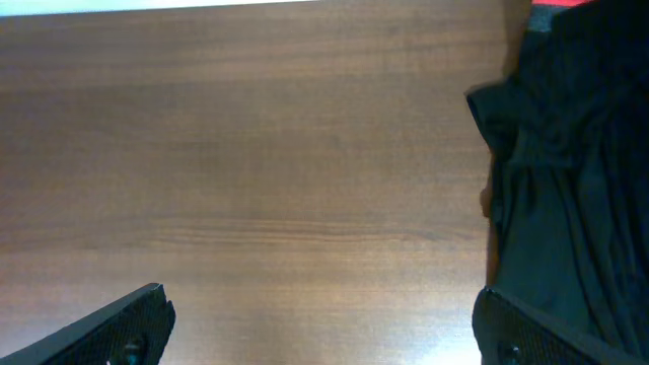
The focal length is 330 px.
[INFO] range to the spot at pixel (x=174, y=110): 21.5 inches
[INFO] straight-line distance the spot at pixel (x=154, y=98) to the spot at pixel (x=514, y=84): 23.2 inches
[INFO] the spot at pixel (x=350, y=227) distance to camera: 19.4 inches
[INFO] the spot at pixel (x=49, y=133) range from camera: 21.5 inches
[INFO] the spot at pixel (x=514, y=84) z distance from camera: 20.3 inches
